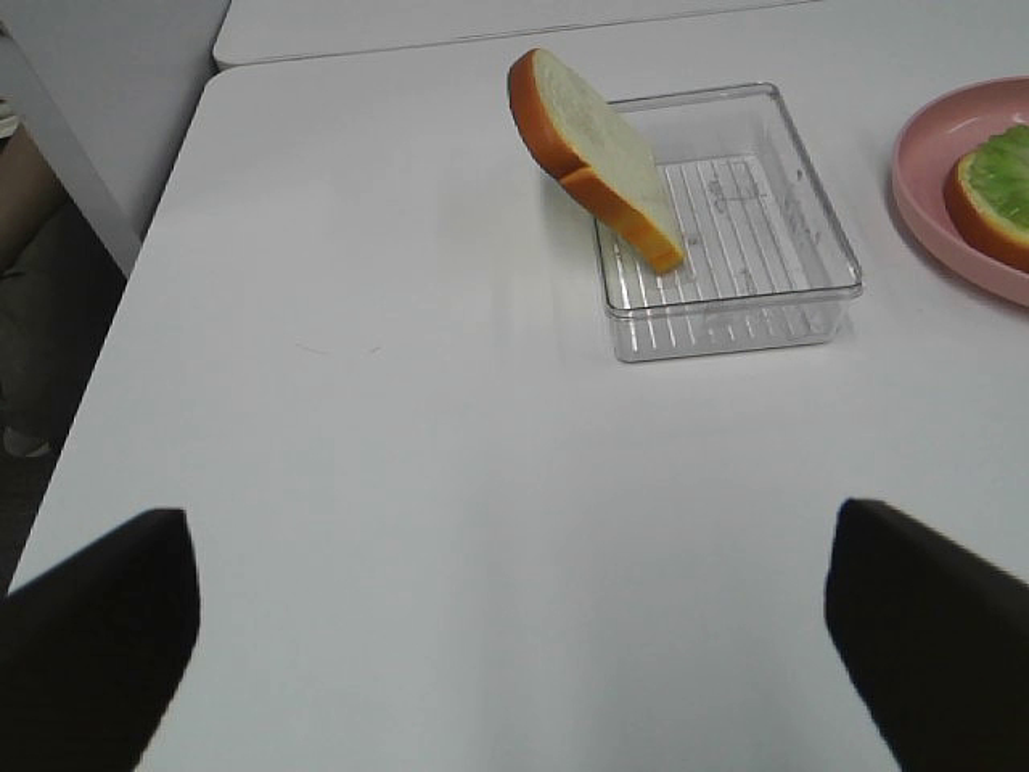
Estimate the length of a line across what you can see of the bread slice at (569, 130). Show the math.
Actual size ≈ 14.4 cm
Edges: (508, 72), (682, 237)
Size in the image = √((682 − 508)² + (237 − 72)²) = 240 px
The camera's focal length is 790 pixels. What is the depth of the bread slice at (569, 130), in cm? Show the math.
Distance = focal length × actual size / size in the image = 790 × 14.4 / 240 = 47.4 cm
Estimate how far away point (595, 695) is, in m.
0.336
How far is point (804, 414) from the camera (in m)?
0.415
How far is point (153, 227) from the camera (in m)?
0.565
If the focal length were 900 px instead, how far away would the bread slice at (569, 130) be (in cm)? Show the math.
Distance = focal length × actual size / size in the image = 900 × 14.4 / 240 = 54.0 cm
